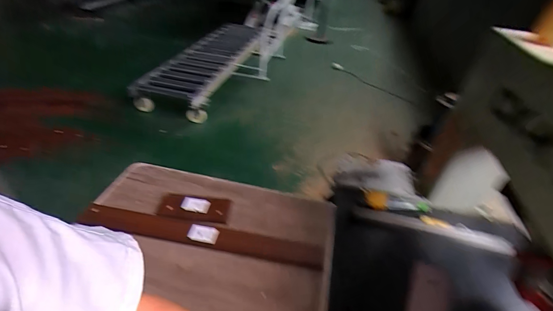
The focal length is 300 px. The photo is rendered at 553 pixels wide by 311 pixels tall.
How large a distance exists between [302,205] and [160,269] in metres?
0.409

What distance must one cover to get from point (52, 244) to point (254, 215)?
63.2 centimetres

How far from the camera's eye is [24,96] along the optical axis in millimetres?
1199

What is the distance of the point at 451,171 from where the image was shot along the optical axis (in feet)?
2.833

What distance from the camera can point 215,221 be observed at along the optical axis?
0.787 m

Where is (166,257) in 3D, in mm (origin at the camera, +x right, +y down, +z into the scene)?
(-260, 240, 699)

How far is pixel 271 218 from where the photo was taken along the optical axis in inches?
33.36

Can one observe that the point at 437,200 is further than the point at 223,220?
Yes

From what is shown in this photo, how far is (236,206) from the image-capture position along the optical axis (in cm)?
85.7

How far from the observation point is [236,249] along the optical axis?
73.0 cm

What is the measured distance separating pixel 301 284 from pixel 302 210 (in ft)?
0.770

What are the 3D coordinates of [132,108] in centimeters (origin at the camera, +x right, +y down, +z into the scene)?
(-129.6, -42.5, 266.6)

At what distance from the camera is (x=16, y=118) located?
1.066 m

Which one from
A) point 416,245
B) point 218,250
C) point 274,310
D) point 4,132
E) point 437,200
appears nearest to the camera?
point 274,310

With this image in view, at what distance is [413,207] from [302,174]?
1518mm

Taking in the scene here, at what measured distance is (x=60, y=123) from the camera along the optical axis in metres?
1.090

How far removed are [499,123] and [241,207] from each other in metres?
0.705

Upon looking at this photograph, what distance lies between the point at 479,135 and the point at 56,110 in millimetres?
1470

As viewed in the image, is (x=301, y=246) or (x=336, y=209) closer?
(x=301, y=246)

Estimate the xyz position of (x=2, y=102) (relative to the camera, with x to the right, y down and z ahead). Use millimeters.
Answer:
(-1024, -199, 1102)

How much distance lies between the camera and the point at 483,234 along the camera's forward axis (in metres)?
0.817

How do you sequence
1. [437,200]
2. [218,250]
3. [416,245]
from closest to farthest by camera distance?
[218,250]
[416,245]
[437,200]
